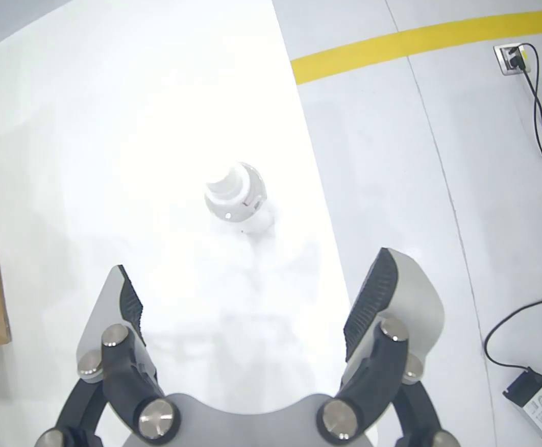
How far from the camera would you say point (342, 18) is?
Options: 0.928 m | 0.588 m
0.928 m

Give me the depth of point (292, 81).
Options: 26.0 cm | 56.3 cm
26.0 cm

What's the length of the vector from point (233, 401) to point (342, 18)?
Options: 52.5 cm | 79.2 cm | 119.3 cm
119.3 cm

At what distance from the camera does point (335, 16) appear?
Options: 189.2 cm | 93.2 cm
93.2 cm

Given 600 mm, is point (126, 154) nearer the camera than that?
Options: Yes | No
Yes

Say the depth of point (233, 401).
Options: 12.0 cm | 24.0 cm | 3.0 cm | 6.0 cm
24.0 cm

